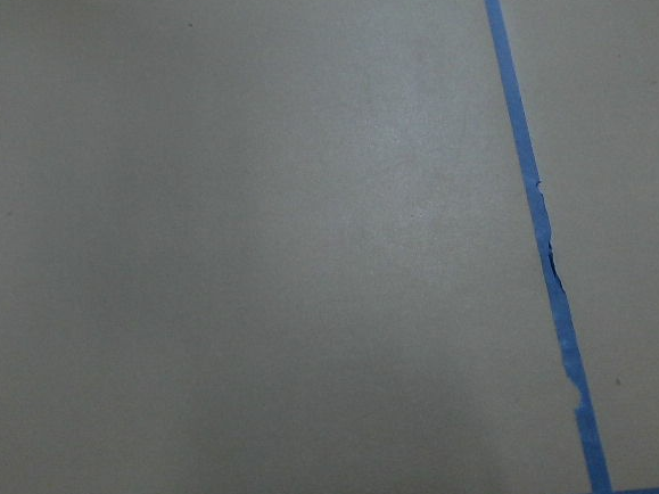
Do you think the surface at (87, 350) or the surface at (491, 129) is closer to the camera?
From the camera's viewpoint, the closer of the surface at (87, 350) and the surface at (491, 129) is the surface at (87, 350).
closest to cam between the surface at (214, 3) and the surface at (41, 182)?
Of the surface at (214, 3) and the surface at (41, 182), the lower depth value goes to the surface at (41, 182).
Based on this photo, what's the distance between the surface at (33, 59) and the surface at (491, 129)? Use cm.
The surface at (33, 59) and the surface at (491, 129) sit about 31.8cm from each other.
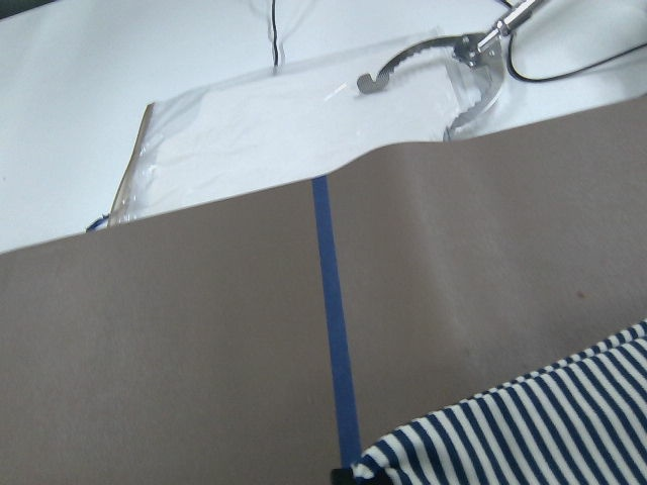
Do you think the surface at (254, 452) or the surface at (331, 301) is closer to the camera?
From the camera's viewpoint, the closer of the surface at (254, 452) and the surface at (331, 301) is the surface at (254, 452).
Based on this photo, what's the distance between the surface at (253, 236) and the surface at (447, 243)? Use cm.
The surface at (253, 236) and the surface at (447, 243) sit about 12.0cm from each other.
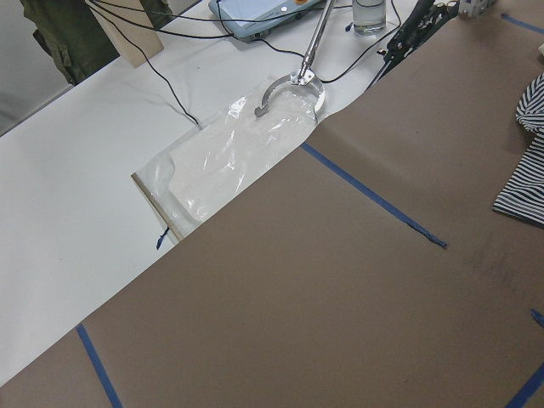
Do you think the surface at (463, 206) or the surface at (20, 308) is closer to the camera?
From the camera's viewpoint, the closer of the surface at (463, 206) and the surface at (20, 308) is the surface at (463, 206).
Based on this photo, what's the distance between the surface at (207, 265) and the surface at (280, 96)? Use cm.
The surface at (207, 265) and the surface at (280, 96) sit about 43.5cm from each other.
